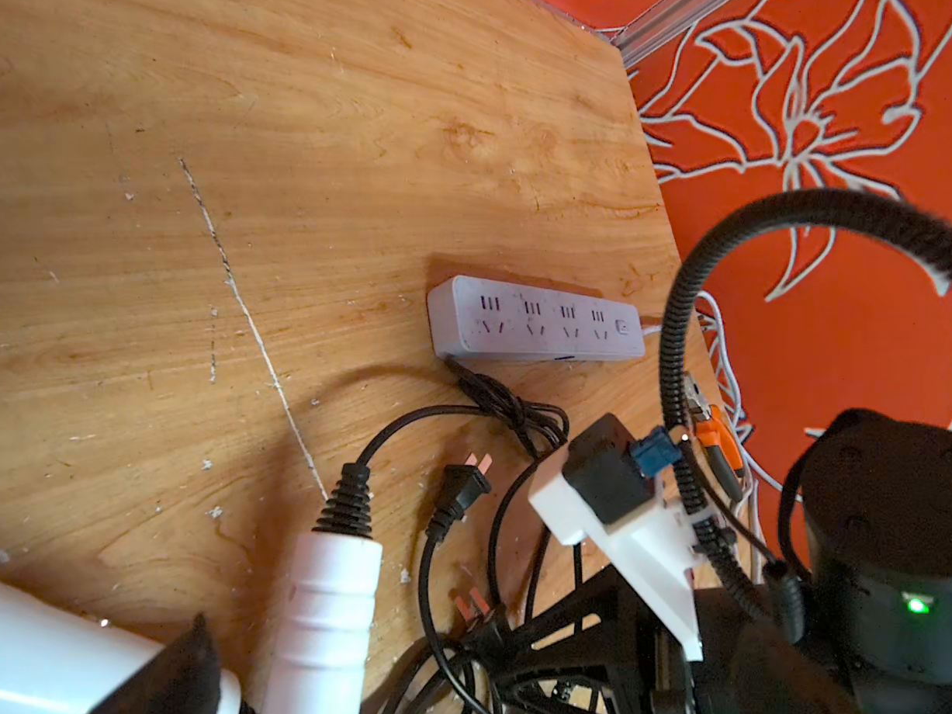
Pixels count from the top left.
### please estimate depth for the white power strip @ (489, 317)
Maybe 32.0 centimeters.

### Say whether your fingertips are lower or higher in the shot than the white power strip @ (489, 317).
In the shot, the fingertips appear lower than the white power strip @ (489, 317).

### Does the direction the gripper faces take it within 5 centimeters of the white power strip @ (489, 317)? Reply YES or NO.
YES

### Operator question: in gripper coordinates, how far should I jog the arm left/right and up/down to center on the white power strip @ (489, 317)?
Shift 0.9 centimeters right and 3.5 centimeters down.

